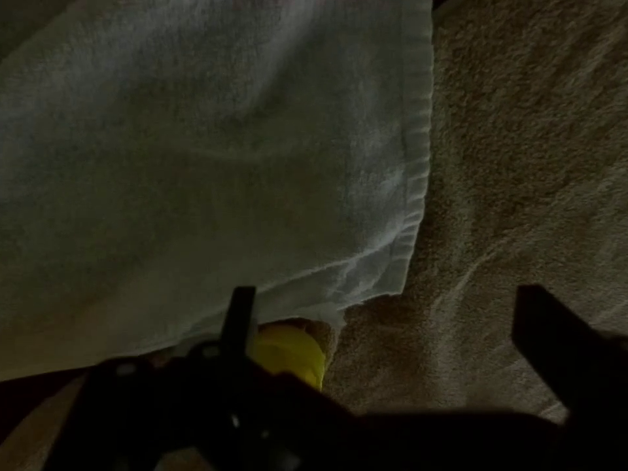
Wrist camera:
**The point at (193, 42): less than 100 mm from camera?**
No.

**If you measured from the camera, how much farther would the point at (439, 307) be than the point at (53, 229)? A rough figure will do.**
About 138 mm.

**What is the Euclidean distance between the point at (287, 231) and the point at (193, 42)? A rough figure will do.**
About 111 mm.

